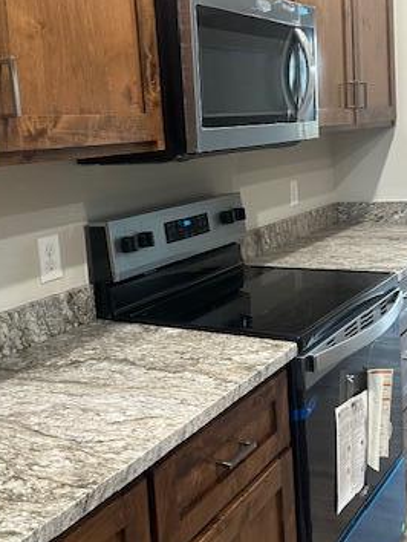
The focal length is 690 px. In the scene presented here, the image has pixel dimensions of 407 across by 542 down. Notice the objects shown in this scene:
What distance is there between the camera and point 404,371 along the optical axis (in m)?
2.36

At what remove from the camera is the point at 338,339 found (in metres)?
1.71

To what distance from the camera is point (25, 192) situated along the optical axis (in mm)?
1637

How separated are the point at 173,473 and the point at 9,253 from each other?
698mm

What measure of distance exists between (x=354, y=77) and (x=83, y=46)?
1.63m

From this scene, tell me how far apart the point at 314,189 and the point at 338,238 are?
38cm

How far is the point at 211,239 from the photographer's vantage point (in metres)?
2.20

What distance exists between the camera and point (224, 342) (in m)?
1.58

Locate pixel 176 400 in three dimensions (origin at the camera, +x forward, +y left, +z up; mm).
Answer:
(1256, 49, -232)

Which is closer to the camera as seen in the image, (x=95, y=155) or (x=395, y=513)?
(x=95, y=155)

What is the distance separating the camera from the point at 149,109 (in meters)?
1.53

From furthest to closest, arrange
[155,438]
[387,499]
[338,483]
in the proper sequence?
[387,499], [338,483], [155,438]

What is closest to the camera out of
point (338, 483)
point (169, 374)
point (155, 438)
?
point (155, 438)

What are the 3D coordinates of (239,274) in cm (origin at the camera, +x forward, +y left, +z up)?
(229, -12, -1)

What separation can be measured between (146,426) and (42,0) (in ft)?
2.54

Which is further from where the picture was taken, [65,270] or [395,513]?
[395,513]

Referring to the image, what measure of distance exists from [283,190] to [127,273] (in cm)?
124

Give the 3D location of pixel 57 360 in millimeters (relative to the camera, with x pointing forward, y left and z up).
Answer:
(1504, 319, -194)

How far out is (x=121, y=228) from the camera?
1822 millimetres

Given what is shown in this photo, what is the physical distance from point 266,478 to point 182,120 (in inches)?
31.7

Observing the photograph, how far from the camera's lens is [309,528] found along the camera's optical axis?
163cm

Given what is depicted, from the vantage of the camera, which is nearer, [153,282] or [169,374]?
[169,374]

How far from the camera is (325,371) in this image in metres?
1.64
